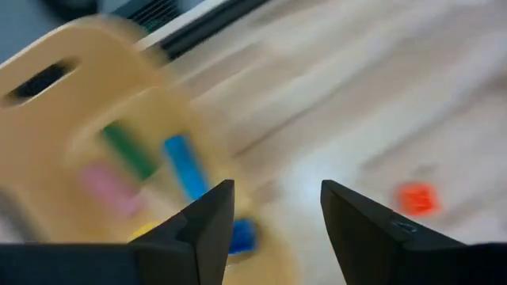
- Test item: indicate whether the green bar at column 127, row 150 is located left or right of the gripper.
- left
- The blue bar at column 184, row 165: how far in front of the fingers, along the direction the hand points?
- 170 millimetres
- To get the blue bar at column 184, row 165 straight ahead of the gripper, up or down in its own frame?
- down
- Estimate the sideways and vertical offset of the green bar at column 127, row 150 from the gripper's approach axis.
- left 158 millimetres, down 51 millimetres
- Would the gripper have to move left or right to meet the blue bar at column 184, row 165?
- left
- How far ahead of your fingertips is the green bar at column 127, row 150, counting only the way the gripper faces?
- 176 millimetres
